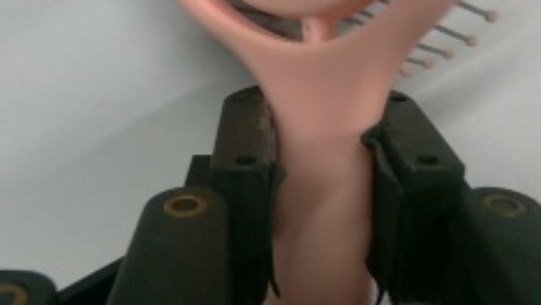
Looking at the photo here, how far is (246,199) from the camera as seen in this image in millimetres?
78

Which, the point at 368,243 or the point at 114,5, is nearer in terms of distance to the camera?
the point at 368,243

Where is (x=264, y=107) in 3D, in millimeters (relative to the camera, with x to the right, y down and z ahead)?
(-1, -8, 95)

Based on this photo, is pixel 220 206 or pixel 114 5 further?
pixel 114 5

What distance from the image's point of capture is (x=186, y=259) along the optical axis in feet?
0.213

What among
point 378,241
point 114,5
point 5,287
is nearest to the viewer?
point 5,287

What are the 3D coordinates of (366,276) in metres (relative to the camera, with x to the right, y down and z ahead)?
(0.017, 0.022, 0.090)

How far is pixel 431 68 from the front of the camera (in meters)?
0.113

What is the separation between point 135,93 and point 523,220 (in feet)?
0.274

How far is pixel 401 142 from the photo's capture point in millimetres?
83

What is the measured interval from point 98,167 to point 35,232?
21 mm

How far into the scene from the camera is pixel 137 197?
0.116m

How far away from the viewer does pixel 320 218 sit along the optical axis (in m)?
0.088

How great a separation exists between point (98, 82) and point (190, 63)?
0.022 meters

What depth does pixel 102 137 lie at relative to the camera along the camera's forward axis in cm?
11.6

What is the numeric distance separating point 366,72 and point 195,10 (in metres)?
0.034

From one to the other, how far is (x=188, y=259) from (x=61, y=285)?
0.067m

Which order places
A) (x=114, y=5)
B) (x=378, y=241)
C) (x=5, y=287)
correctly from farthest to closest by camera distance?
1. (x=114, y=5)
2. (x=378, y=241)
3. (x=5, y=287)

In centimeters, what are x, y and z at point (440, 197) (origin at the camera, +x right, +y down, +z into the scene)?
(2.6, 0.7, 7.7)

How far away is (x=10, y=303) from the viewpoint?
6.0cm

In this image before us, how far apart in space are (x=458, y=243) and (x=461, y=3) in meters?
0.061

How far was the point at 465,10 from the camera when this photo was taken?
0.368 ft

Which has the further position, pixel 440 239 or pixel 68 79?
pixel 68 79
